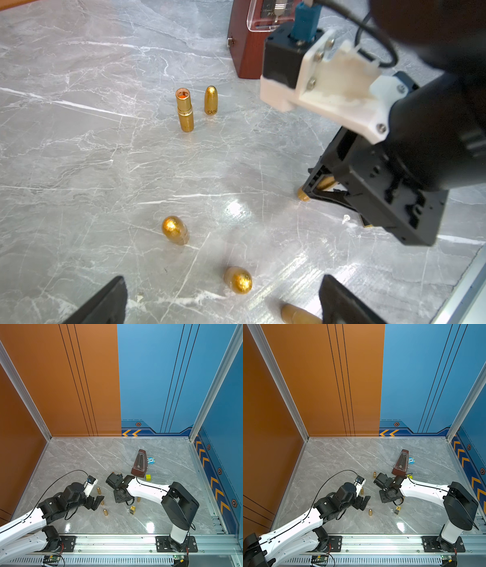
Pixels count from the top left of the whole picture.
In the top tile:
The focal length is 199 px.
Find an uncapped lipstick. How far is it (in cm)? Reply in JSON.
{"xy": [185, 113], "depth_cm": 24.3}
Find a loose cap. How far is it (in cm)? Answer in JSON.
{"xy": [210, 100], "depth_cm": 26.8}
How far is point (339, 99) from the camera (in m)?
0.131
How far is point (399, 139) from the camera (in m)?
0.116
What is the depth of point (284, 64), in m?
0.130
